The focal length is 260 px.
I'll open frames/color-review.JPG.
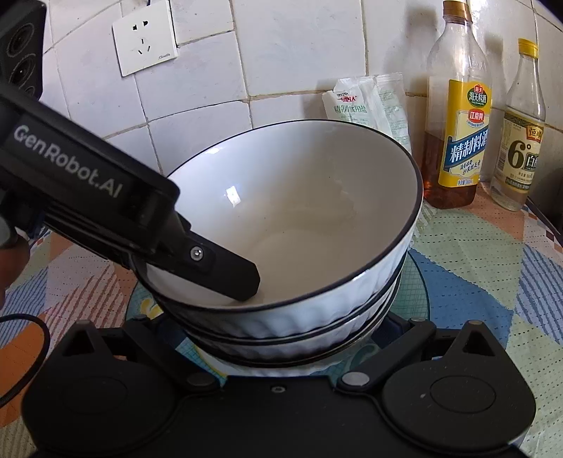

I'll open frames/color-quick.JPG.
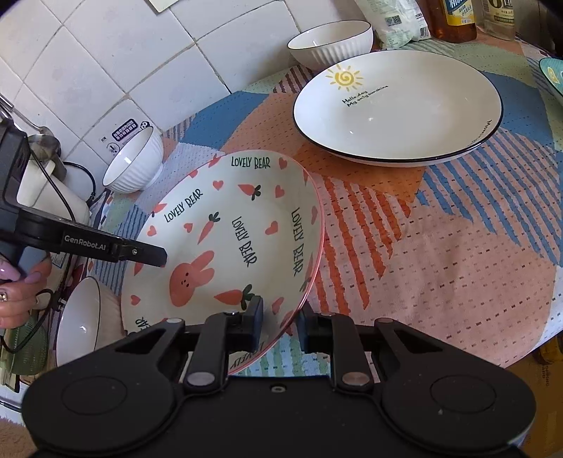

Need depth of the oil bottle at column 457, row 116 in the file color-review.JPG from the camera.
It's about 208 millimeters away.

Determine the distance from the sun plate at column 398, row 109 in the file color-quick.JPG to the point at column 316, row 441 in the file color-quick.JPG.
Around 268 millimeters.

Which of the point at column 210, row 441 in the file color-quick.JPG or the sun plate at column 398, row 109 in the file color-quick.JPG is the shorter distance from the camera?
The point at column 210, row 441 in the file color-quick.JPG is the nearer one.

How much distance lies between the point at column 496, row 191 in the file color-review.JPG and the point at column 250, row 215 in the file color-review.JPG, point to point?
Roughly 365 millimeters in a straight line.

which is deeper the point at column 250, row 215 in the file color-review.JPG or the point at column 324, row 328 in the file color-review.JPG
Probably the point at column 250, row 215 in the file color-review.JPG.

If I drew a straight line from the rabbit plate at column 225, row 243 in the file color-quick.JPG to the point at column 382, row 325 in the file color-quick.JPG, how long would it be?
I'd say 163 millimeters.

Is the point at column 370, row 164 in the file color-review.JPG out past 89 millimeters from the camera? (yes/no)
Yes

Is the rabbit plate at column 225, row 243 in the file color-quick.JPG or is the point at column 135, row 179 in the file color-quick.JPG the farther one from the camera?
The point at column 135, row 179 in the file color-quick.JPG is further.

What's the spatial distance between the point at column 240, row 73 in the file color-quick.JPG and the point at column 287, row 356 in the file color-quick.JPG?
They're about 417 millimeters apart.

